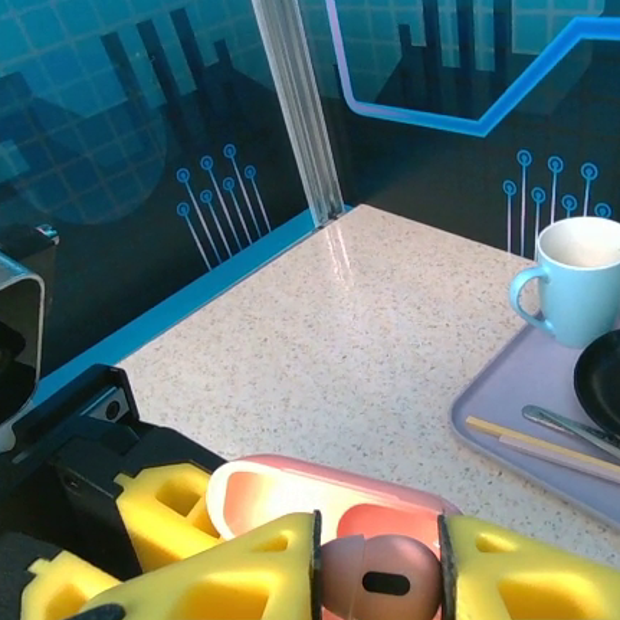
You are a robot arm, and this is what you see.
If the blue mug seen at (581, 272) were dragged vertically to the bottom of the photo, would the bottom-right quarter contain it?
Yes
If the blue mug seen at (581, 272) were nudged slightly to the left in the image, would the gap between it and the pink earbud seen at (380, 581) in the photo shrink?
Yes
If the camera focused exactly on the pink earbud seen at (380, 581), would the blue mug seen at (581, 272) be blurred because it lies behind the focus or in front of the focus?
Behind the focus
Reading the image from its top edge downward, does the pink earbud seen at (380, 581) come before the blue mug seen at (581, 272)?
No
